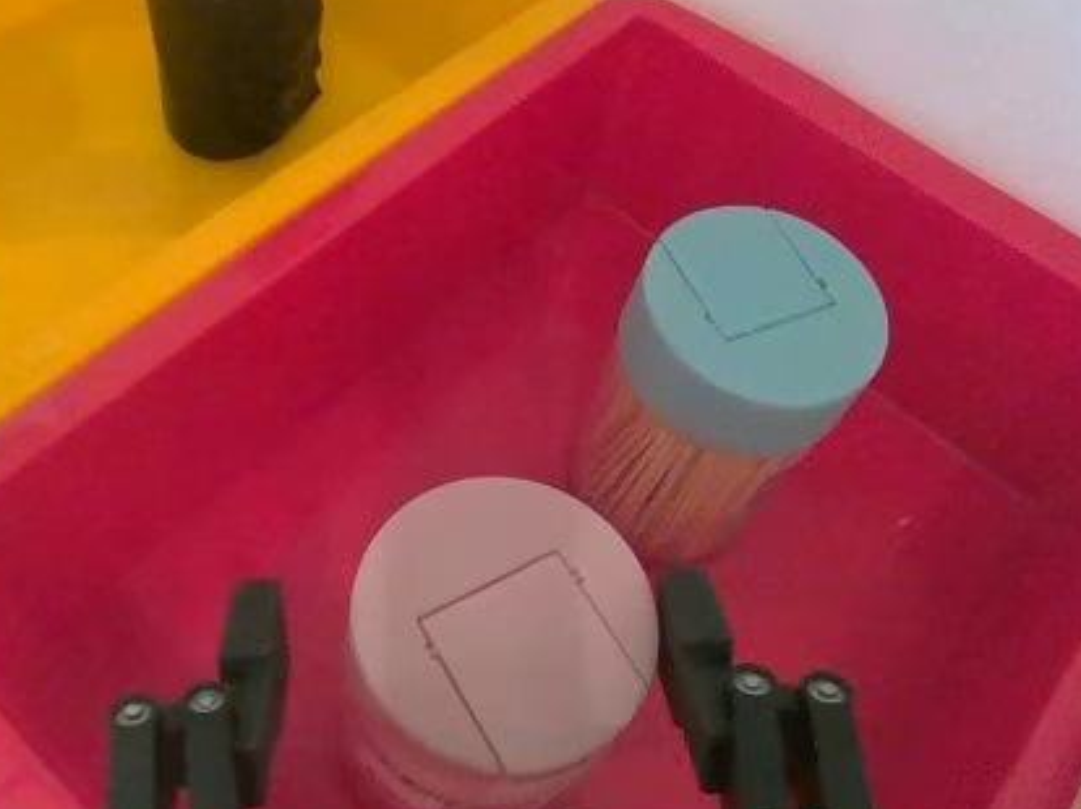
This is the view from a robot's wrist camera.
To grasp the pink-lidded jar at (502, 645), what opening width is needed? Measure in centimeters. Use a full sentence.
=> To grasp the pink-lidded jar at (502, 645), the gripper must open about 5.0 cm.
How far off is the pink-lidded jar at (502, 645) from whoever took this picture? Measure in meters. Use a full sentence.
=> The pink-lidded jar at (502, 645) is at a depth of 0.154 m.
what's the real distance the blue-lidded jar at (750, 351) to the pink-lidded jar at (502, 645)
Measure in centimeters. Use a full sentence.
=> The Euclidean distance from the blue-lidded jar at (750, 351) to the pink-lidded jar at (502, 645) measures 7.6 cm.
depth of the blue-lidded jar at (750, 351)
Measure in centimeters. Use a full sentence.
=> The camera sees the blue-lidded jar at (750, 351) at a depth of 19.0 cm.
